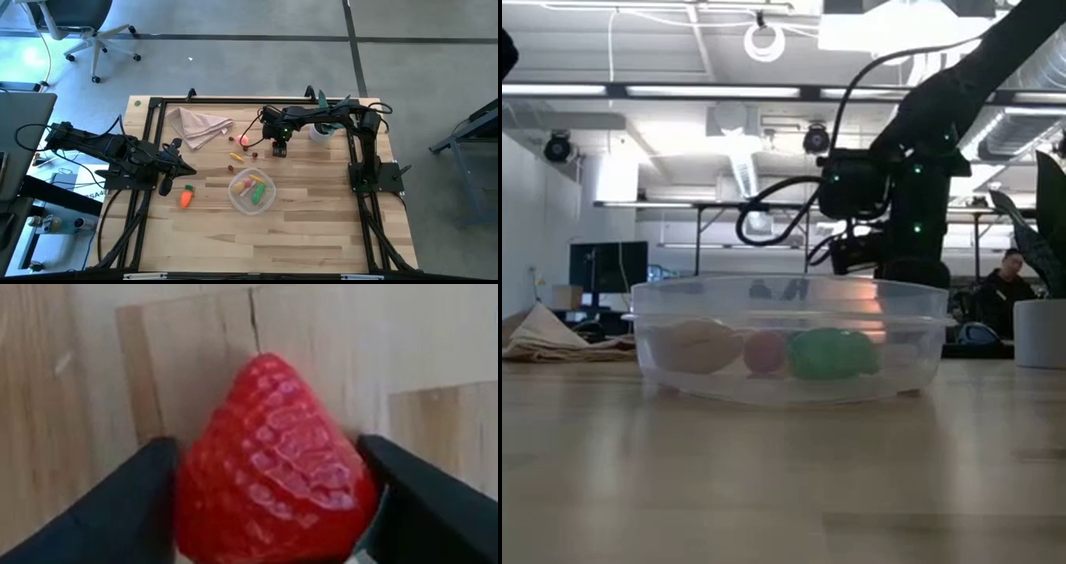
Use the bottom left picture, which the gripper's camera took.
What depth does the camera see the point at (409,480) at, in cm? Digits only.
8.8

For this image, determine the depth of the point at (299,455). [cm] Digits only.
9.0

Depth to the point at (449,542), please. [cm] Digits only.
7.4

